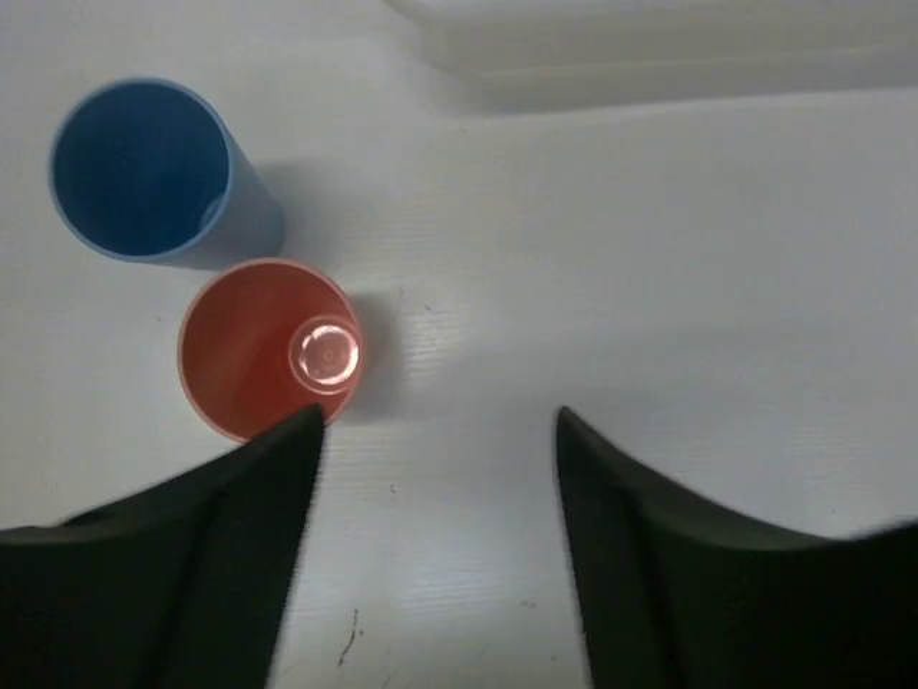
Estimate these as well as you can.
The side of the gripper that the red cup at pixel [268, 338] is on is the left.
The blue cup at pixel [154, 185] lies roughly 26 cm from the fingertips.
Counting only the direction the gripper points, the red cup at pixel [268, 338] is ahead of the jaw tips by 14 cm.
